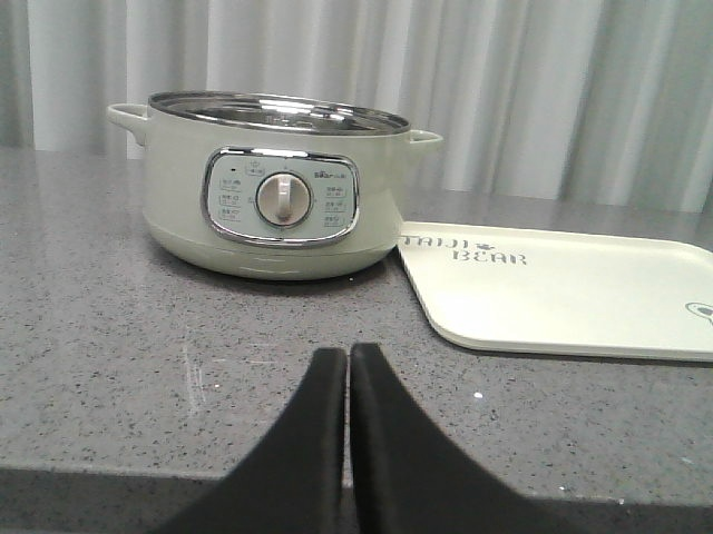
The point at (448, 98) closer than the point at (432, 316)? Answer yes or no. No
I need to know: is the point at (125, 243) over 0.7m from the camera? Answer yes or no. No
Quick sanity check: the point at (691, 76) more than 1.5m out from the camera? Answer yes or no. No
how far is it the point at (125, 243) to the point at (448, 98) 0.545m
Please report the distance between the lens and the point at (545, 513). 0.061m
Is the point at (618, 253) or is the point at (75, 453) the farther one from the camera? The point at (618, 253)
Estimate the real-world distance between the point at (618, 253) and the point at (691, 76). 0.423m
